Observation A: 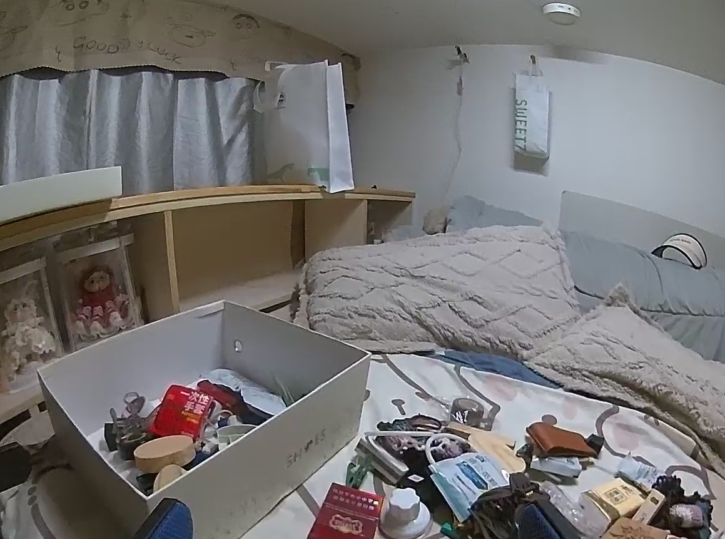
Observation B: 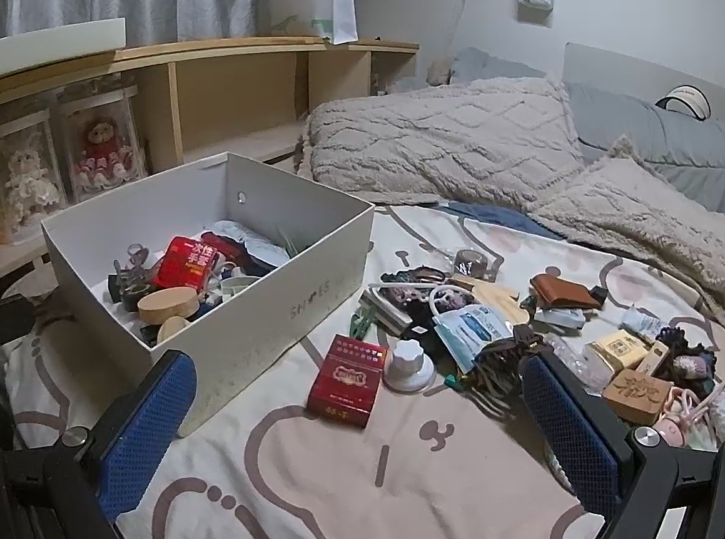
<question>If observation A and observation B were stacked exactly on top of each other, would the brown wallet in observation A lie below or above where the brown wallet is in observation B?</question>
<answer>Below</answer>
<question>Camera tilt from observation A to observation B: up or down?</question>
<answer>Down</answer>
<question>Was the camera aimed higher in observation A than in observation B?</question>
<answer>Yes</answer>
